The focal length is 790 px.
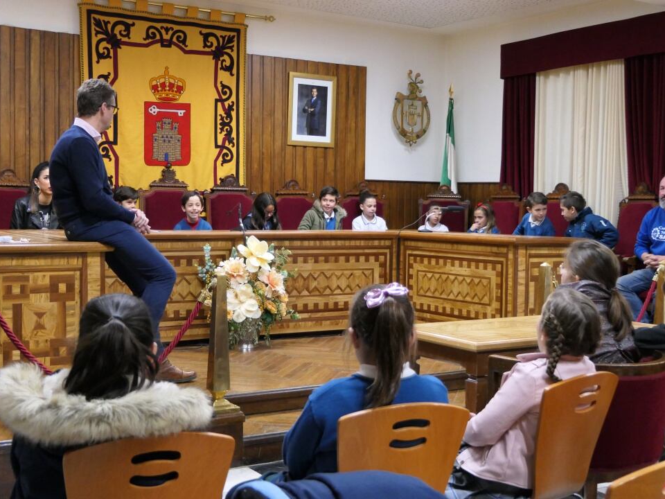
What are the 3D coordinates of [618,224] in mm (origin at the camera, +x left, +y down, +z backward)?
(-2814, -242, -7712)

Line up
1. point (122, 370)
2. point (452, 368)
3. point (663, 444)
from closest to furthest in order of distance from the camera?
point (122, 370), point (663, 444), point (452, 368)

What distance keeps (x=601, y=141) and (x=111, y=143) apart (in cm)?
514

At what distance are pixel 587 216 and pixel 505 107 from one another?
3.14 m

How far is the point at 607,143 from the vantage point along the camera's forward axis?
8262 millimetres

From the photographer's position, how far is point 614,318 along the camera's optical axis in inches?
114

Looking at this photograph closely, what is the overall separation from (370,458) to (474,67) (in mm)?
8714

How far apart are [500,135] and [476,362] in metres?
7.03

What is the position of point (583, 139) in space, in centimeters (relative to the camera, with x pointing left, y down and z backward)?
(-273, -119, -855)

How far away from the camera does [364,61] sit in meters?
9.68

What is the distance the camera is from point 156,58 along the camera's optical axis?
8305 mm

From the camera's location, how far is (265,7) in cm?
882

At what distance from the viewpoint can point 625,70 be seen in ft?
26.3

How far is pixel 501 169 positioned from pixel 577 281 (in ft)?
20.9

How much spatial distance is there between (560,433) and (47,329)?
2423mm

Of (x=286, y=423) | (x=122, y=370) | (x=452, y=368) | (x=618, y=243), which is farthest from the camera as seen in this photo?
(x=618, y=243)

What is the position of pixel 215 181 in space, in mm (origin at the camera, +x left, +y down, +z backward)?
(1293, -744, -8704)

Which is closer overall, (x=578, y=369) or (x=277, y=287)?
(x=578, y=369)

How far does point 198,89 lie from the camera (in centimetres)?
859

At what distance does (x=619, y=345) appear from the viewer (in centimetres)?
286

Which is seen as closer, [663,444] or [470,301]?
[663,444]

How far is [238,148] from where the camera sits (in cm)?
883
